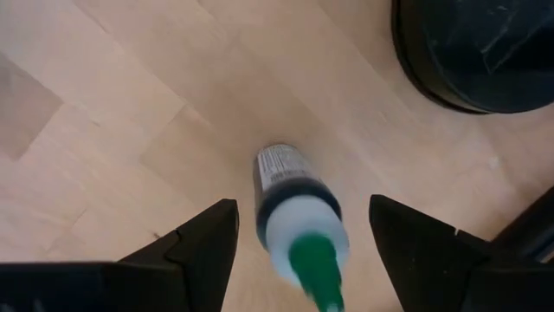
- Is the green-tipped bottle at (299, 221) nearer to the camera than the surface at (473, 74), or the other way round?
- The green-tipped bottle at (299, 221).
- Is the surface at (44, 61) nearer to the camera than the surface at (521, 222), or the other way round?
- The surface at (44, 61).
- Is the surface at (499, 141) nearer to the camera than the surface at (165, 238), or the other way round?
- The surface at (165, 238).
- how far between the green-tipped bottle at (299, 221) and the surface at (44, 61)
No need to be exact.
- 168 mm.
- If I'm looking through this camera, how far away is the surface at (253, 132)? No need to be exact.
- 180 mm.
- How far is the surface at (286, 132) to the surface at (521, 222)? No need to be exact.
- 204 mm.
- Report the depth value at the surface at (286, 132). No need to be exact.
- 183 mm.
